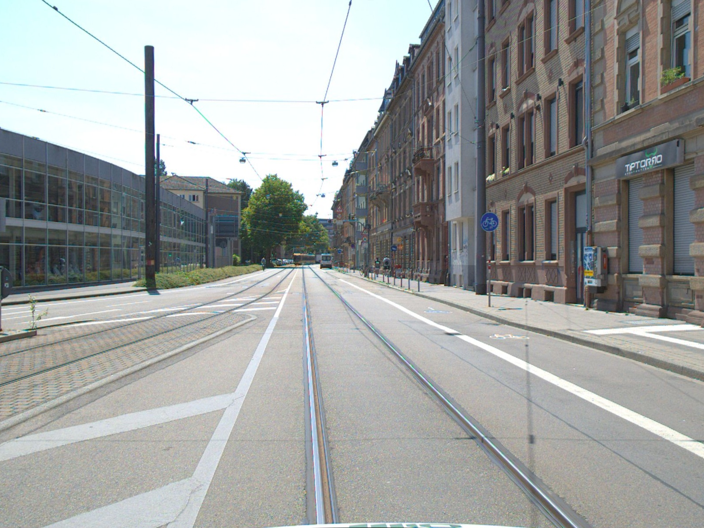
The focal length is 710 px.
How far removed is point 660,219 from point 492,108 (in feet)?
51.6

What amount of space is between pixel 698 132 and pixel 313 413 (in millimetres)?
11500

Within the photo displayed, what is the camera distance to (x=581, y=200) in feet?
71.4

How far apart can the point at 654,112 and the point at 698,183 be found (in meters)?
2.65

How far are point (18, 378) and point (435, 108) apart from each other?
37858mm

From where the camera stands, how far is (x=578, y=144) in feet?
68.8

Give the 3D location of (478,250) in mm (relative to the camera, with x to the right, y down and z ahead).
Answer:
(5325, -550, 29766)

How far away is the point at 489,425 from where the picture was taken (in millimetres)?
6581

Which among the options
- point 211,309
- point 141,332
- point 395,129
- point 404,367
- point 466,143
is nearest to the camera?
point 404,367

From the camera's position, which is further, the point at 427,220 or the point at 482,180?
the point at 427,220

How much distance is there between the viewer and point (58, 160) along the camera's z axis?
124 feet

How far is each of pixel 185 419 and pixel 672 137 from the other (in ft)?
42.9

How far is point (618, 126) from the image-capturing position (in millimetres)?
18539

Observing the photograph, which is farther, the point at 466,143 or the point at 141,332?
the point at 466,143

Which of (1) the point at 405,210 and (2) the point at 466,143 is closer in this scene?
(2) the point at 466,143

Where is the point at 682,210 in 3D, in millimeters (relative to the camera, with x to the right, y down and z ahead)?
(7495, -1144, 15950)

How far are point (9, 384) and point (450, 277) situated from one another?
106ft

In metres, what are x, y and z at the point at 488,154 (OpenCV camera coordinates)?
(6.11, -4.68, 31.58)

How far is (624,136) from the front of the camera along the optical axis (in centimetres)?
1821

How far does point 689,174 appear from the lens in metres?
15.7

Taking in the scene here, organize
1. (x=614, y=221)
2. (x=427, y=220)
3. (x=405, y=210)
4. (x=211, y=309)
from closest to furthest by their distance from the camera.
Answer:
(x=614, y=221) → (x=211, y=309) → (x=427, y=220) → (x=405, y=210)

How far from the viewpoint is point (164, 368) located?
33.2 ft

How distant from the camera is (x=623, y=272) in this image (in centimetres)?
1850
